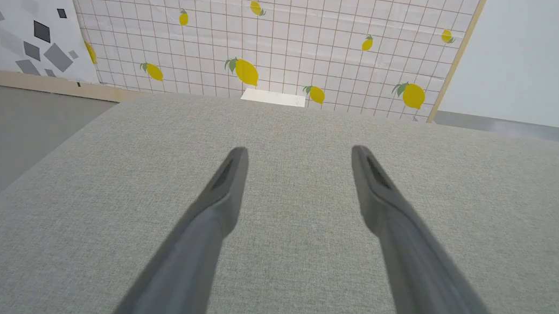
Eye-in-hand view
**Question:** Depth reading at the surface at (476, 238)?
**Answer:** Approximately 9.3 inches.

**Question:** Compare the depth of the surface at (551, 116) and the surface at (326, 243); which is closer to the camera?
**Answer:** The surface at (326, 243).

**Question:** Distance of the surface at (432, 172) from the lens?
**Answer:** Approximately 12.2 inches.

